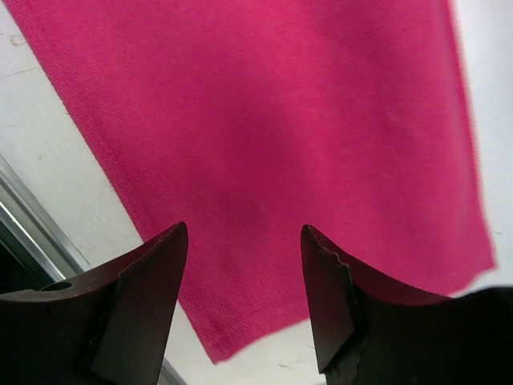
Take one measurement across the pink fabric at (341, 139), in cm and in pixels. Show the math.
Physical span: about 21.5 cm
Opposite edges: (111, 180), (467, 117)
Apparent span = sqrt((467 - 111)^2 + (180 - 117)^2) = 362 px
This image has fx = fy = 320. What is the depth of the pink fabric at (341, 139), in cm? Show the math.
Depth = focal length * physical span / apparent span = 320 * 21.5 / 362 = 19.0 cm
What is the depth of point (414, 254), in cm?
20.9
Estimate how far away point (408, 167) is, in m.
0.188
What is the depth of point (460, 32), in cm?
16.2
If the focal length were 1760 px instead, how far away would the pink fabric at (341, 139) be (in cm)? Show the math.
Depth = focal length * physical span / apparent span = 1760 * 21.5 / 362 = 104.5 cm
